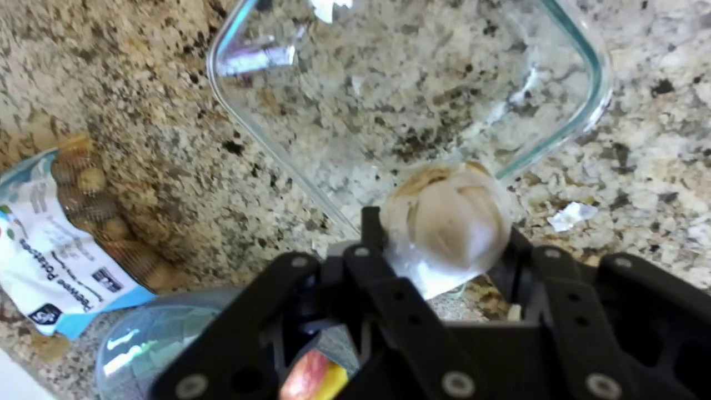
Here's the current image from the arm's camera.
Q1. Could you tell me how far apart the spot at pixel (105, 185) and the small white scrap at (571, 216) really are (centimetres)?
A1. ~39.9 centimetres

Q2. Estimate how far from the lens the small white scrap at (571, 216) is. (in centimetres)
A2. ~26.9 centimetres

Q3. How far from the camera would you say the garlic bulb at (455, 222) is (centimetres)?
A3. ~13.6 centimetres

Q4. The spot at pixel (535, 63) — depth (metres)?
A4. ~0.237 metres

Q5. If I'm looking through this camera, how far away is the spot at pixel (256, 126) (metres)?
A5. ~0.254 metres

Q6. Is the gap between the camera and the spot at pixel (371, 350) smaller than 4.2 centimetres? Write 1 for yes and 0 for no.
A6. 0

